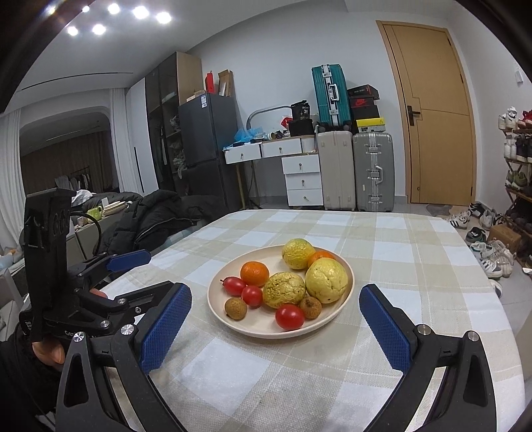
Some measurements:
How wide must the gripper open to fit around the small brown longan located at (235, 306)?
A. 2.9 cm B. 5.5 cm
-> A
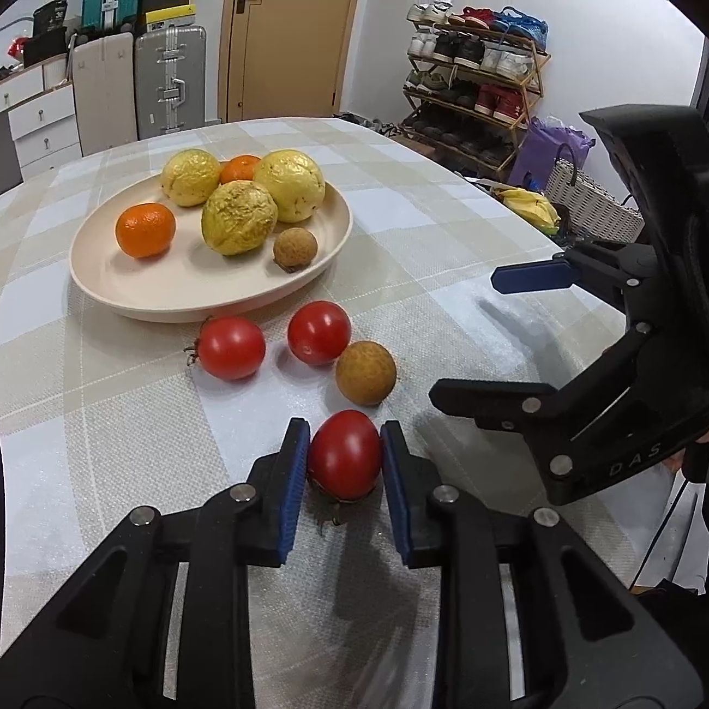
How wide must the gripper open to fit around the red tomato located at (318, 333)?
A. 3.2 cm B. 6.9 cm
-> A
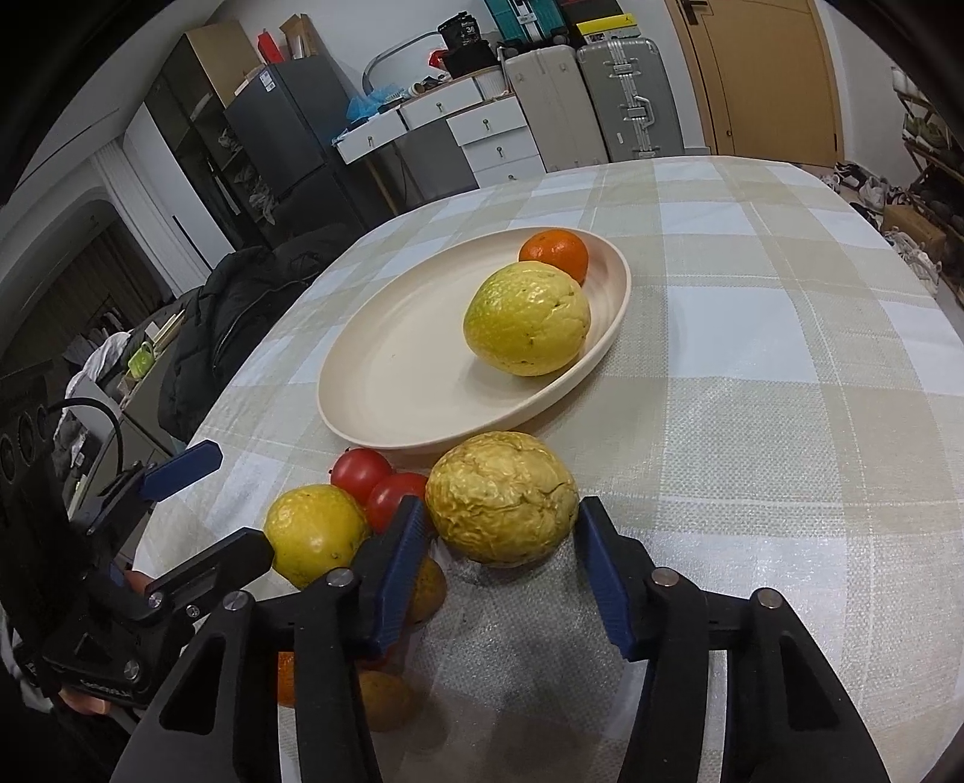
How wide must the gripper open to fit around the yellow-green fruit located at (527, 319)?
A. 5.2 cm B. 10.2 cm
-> A
